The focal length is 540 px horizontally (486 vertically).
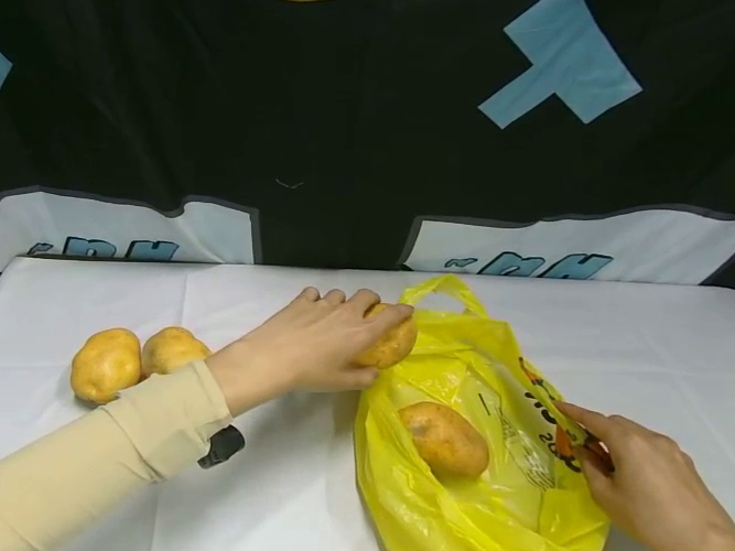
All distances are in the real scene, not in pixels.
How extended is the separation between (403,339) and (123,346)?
0.279 metres

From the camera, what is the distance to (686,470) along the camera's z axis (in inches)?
16.88

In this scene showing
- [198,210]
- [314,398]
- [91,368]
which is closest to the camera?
[91,368]

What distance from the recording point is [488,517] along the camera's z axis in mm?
399

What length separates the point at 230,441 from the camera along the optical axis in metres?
0.390

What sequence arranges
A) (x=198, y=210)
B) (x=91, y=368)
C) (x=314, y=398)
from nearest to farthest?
(x=91, y=368) → (x=314, y=398) → (x=198, y=210)

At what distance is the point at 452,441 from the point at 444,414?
1.29 inches

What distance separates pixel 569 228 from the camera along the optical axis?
71.1 centimetres

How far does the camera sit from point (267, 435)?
1.729 feet

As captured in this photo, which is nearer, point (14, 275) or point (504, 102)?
point (504, 102)

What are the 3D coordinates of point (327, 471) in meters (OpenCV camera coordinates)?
(-0.038, 0.207, 0.510)

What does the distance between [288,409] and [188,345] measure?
128mm

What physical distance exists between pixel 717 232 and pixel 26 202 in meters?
0.832

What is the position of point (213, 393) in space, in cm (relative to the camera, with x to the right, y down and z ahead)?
(-9.8, 8.5, 33.5)

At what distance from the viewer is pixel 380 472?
1.455 feet

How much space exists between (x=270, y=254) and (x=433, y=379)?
10.39 inches

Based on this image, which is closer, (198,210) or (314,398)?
(314,398)

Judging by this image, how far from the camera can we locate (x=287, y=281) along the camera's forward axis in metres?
0.700

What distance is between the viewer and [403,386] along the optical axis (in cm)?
59.7

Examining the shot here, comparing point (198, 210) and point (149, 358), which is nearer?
point (149, 358)

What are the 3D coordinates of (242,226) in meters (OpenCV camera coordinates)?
(-0.157, -0.069, 0.666)

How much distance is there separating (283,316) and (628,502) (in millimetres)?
285

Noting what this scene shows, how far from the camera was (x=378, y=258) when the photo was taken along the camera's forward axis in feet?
2.304
